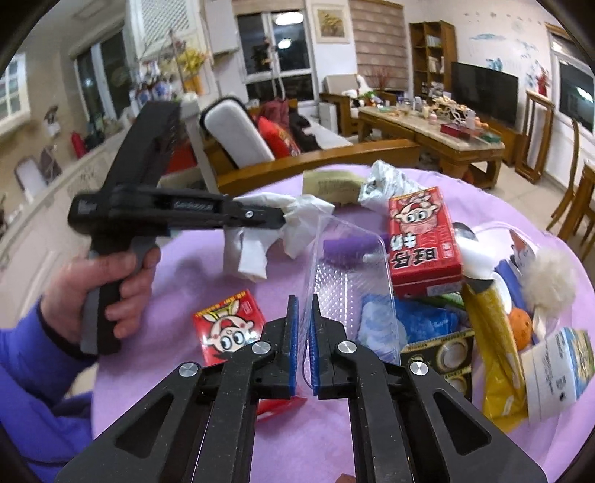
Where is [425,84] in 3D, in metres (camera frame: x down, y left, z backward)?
(-2.778, -2.141, -2.696)

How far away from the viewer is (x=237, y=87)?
241.9cm

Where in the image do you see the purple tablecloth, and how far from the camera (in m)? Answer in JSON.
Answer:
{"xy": [178, 267], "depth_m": 0.247}

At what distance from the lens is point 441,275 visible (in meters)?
0.126

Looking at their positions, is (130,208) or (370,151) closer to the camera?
(130,208)

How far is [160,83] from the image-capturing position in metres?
0.706

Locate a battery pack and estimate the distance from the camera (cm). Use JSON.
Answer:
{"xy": [442, 356], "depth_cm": 12.3}

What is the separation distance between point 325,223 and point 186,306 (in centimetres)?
15.7

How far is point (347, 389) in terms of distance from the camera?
0.216 ft

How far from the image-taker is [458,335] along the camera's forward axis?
0.124 m

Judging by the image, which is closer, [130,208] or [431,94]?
[130,208]

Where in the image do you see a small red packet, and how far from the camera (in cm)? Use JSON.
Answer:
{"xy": [227, 327], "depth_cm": 14.6}

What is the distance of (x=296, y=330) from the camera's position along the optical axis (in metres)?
0.092

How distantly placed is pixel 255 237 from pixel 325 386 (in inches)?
5.27

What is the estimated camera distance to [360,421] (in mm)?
46

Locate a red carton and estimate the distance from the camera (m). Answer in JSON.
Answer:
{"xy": [424, 237], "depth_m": 0.146}

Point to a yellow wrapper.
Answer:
(498, 345)

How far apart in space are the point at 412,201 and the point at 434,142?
1571 millimetres

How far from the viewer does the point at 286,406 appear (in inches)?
4.86

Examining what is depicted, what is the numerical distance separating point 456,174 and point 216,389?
1715 mm

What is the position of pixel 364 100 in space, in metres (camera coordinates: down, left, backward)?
(-1.857, -0.830, -2.367)

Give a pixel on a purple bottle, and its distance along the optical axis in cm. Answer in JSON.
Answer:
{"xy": [349, 247], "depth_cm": 16.5}

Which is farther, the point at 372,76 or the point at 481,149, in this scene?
the point at 372,76
